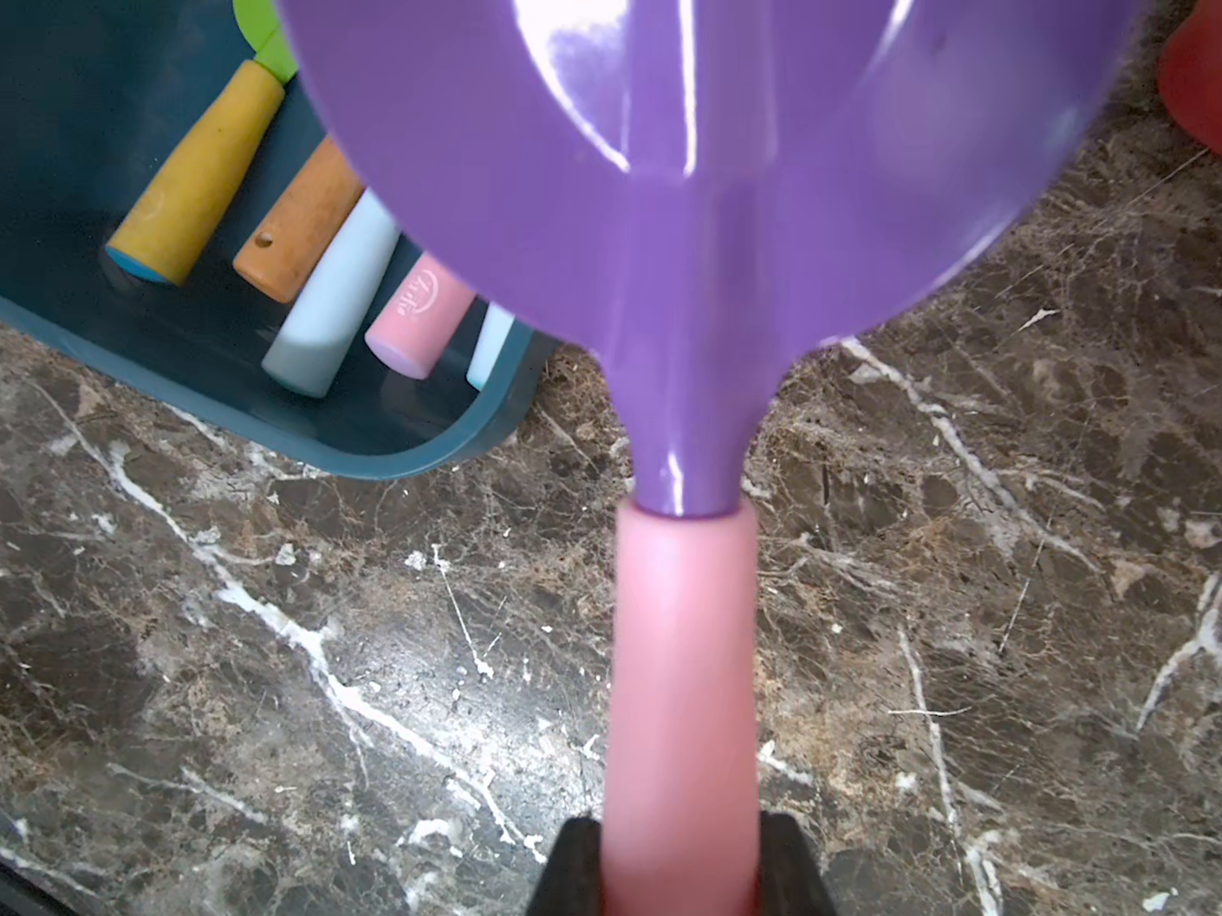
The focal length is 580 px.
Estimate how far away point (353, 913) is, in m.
0.269
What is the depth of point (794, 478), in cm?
26.0
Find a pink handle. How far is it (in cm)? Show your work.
Location: (679, 814)
Edge pixels: (606, 769), (756, 770)
Apparent size = √((756 - 606)² + (770 - 769)²) = 150 px
Real size ≈ 1.9 cm
Distance from the camera = focal length × real size / apparent size = 580 × 1.9 / 150 = 7.3 cm
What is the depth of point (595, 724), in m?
0.263
